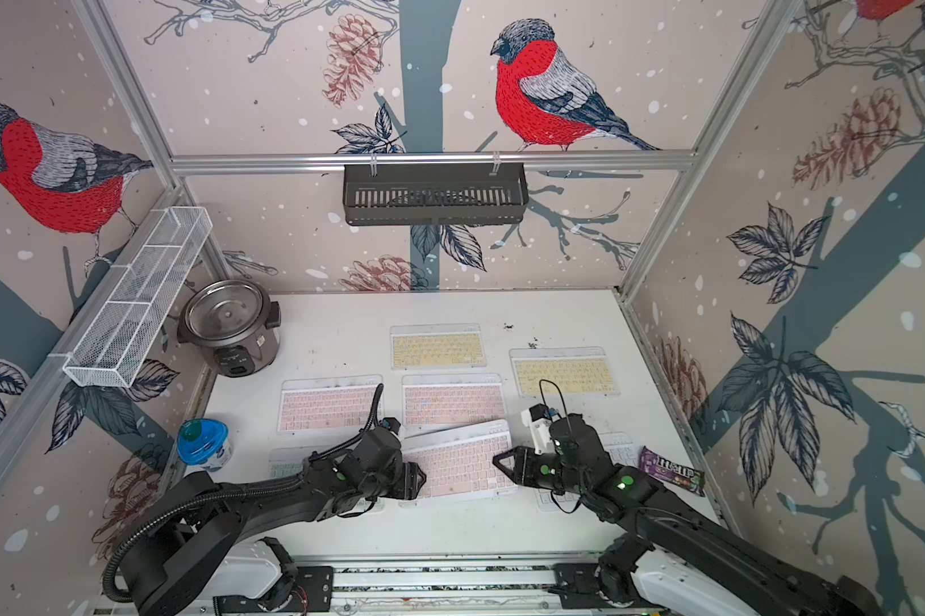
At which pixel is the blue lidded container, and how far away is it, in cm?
(200, 441), 83.9 cm
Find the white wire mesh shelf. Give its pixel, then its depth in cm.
(173, 237), 92.6 cm
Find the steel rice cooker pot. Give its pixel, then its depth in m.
(240, 332), 0.918 m
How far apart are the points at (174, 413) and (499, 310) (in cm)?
89.3
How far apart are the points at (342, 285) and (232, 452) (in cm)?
56.7
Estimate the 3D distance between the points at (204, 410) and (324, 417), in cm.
29.4
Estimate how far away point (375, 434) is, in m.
0.689
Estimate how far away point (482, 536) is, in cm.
82.0
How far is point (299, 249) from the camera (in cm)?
116.1
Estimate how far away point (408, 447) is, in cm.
91.6
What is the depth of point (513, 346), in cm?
111.0
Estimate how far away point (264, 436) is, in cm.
94.4
